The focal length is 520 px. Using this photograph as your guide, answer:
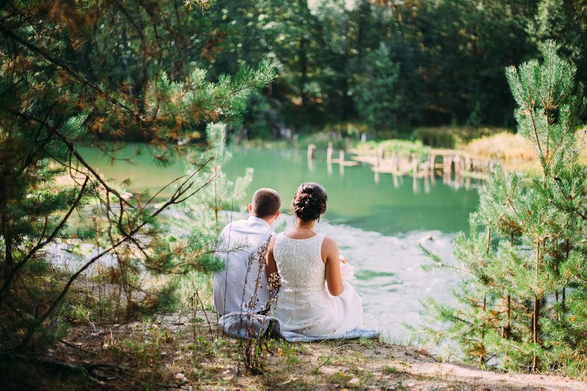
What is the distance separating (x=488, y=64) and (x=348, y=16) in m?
10.9

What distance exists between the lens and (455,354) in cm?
511

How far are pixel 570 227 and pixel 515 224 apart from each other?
62cm

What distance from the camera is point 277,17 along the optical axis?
129ft

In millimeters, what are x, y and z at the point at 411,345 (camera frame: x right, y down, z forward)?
(1153, 1466, 5074)

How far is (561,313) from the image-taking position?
4000 millimetres

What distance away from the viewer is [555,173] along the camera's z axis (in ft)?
12.2

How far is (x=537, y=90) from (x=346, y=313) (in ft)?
7.42

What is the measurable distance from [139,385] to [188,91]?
4.96 ft

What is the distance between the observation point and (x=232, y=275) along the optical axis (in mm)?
3996

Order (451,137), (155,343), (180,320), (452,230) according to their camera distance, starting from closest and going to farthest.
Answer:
(155,343), (180,320), (452,230), (451,137)

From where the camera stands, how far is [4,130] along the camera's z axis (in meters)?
2.42

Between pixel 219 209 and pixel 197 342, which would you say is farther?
pixel 219 209

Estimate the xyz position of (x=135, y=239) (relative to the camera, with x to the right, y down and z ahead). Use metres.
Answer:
(-0.76, 0.21, 2.49)

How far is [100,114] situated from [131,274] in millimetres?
905

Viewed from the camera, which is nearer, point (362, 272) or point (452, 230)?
point (362, 272)

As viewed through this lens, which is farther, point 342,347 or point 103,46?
point 342,347

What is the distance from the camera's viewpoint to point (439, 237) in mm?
11562

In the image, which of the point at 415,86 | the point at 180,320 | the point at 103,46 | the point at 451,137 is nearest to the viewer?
the point at 103,46

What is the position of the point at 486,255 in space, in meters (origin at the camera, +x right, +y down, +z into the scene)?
(1.76, 0.54, 4.71)

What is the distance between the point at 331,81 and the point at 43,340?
4018 centimetres

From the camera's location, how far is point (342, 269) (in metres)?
4.06

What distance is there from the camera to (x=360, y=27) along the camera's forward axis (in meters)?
39.8
